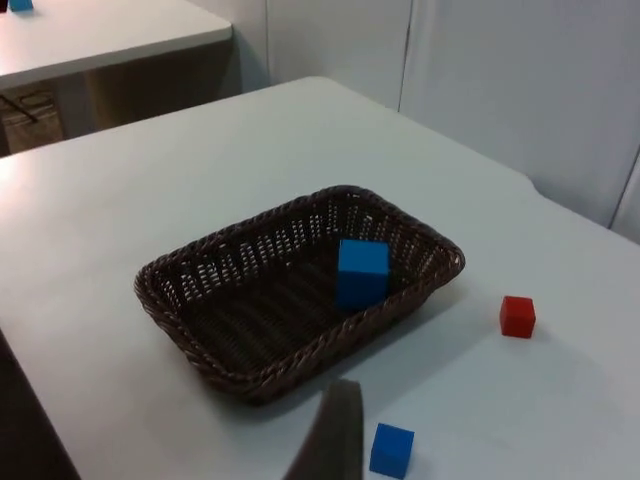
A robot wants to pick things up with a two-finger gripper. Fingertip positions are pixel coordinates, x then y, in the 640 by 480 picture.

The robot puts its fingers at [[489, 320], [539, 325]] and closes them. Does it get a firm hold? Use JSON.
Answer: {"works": true}

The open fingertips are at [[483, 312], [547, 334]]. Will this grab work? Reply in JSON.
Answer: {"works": true}

